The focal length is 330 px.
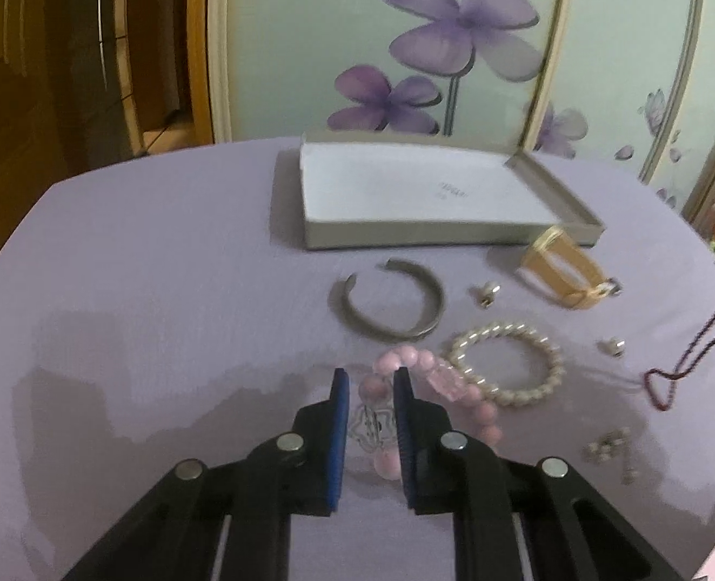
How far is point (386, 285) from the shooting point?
0.741ft

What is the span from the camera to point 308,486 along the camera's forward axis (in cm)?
6.3

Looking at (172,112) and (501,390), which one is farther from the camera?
(172,112)

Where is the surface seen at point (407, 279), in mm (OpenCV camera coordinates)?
(35, -8, 231)

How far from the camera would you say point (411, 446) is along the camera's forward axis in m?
0.074

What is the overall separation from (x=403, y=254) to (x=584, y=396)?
0.166 metres

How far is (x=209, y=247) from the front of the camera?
24.1 centimetres

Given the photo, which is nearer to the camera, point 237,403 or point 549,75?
point 237,403

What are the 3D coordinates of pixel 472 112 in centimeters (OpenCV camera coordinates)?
(29.5, -46.9, 74.1)

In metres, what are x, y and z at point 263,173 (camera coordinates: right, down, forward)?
(-0.101, -0.126, 0.331)

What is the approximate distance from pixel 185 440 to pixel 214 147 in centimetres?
37.5

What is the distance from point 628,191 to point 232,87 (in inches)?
33.40

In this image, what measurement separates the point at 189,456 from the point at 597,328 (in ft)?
0.947

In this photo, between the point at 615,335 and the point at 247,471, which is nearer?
the point at 247,471

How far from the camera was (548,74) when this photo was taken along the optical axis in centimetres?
65.0

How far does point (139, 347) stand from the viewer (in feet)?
0.571

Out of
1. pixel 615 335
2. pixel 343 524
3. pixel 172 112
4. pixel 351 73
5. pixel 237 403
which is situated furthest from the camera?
pixel 172 112

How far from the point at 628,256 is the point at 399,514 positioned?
0.368m

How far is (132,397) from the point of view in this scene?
0.495ft

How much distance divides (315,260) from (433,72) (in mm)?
678

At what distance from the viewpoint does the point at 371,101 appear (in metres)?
0.692

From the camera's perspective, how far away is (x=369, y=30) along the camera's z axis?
21.95 inches

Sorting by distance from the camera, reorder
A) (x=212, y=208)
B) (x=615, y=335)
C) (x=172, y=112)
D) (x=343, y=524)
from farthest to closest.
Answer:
1. (x=172, y=112)
2. (x=212, y=208)
3. (x=615, y=335)
4. (x=343, y=524)
